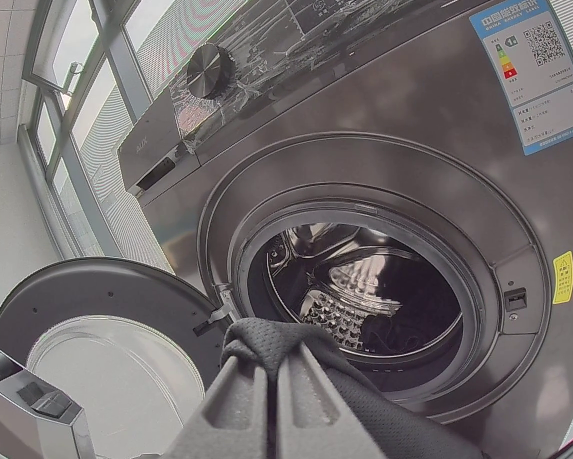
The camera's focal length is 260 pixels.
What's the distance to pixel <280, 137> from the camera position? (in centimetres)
Roughly 24.0 centimetres.
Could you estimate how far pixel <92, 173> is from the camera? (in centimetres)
Roughly 207.3 centimetres.
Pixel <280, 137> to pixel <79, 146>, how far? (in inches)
Roughly 111.5 inches.
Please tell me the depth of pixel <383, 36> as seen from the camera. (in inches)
Roughly 6.2 inches.
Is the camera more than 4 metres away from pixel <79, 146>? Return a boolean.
False
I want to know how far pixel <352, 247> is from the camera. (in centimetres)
Roughly 59.8 centimetres.
